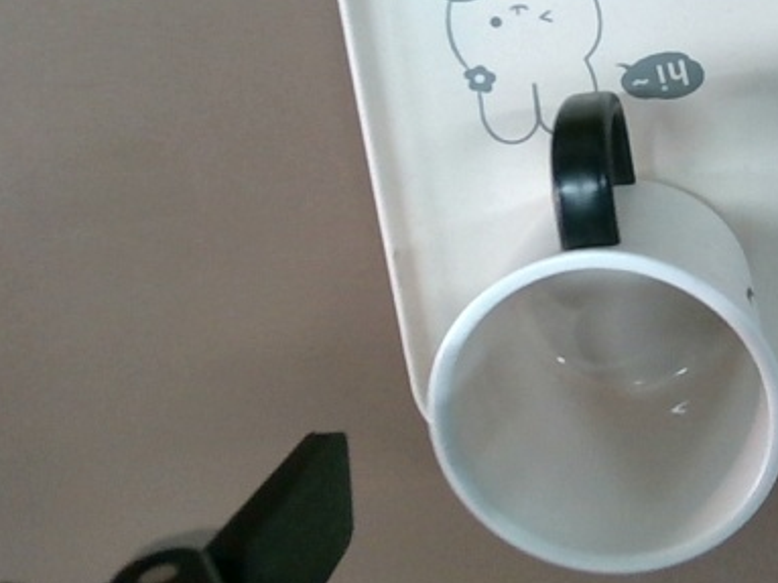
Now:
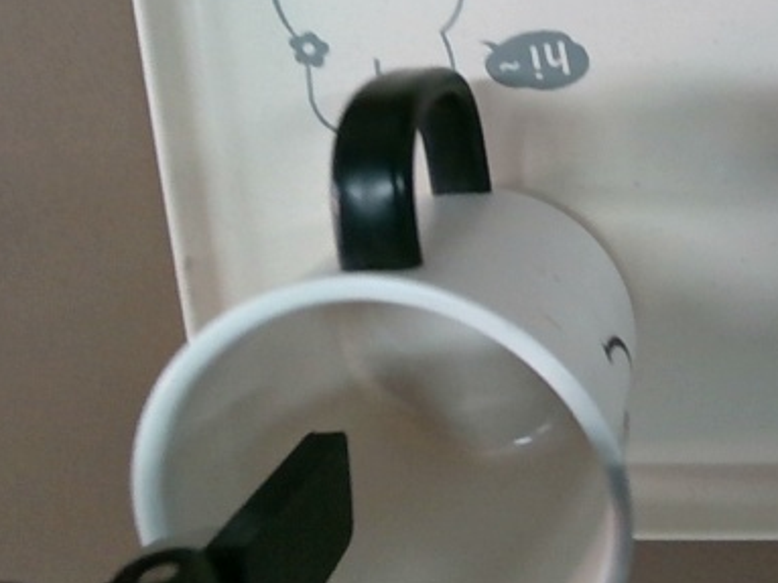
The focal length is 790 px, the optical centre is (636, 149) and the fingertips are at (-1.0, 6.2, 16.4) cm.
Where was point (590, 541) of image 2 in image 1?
[747, 442]
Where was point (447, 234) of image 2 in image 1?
[623, 217]
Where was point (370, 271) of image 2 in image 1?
[586, 248]
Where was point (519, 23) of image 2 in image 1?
[646, 47]
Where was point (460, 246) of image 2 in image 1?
[637, 225]
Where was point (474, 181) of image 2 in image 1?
[624, 175]
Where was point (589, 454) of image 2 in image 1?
[736, 379]
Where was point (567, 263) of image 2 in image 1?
[708, 233]
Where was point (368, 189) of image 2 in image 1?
[580, 188]
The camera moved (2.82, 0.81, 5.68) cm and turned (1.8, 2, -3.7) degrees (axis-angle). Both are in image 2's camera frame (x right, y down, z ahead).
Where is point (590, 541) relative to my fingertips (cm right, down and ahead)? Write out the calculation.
In image 1: (747, 442)
Lens distortion: small
Without the rotation = (747, 442) rotated by (-1.8, -2, 3.7) degrees = (700, 475)
Disparity in x = 700 - 590 = 110 px
Pixels from centre = 700 - 636 = 64 px
Depth = (focal length * move right - pixels from centre * move ahead) / disparity = (790 * 2.82 - 64 * 5.68) / 110 = (2227.8 - 363.52) / 110 = 1864.28 / 110 = 16.9 cm
Right of the camera = (x - centre x) * depth / focal length = (590 - 636) * 16.9 / 790 = -1.0 cm
Down from the camera = (y - centre y) * depth / focal length = (541 - 149) * 16.9 / 790 = 8.4 cm
Offset = (right, down, depth) - fingertips = (-1.0, 8.4, 16.9) - (-1.0, 6.2, 16.4) = (0.0, 2.2, 0.5) cm
Between the fingers? no
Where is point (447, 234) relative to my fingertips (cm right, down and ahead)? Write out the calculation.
In image 1: (623, 217)
Lens distortion: small
Without the rotation = (623, 217) rotated by (-1.8, -2, 3.7) degrees = (590, 240)
Disparity in x = 590 - 447 = 143 px
Pixels from centre = 590 - 636 = -46 px
Depth = (focal length * move right - pixels from centre * move ahead) / disparity = (790 * 2.82 - (-46) * 5.68) / 143 = (2227.8 - (-261.28)) / 143 = 2489.08 / 143 = 17.4 cm
Right of the camera = (x - centre x) * depth / focal length = (447 - 636) * 17.4 / 790 = -4.2 cm
Down from the camera = (y - centre y) * depth / focal length = (234 - 149) * 17.4 / 790 = 1.9 cm
Offset = (right, down, depth) - fingertips = (-4.2, 1.9, 17.4) - (-1.0, 6.2, 16.4) = (-3.2, -4.3, 1.0) cm
Between the fingers? no
